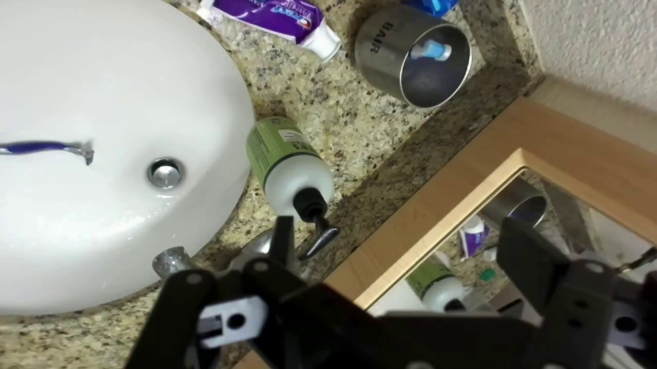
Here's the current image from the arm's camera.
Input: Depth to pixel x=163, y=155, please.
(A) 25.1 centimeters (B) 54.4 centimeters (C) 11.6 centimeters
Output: B
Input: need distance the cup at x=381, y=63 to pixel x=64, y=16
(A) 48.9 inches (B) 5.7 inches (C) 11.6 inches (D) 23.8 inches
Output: C
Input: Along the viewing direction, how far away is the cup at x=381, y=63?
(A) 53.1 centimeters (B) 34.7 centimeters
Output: B
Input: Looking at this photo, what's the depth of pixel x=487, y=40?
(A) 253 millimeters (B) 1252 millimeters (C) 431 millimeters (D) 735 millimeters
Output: C
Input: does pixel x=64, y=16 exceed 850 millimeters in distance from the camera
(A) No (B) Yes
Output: A
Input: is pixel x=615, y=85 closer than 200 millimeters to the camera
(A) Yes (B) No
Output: B
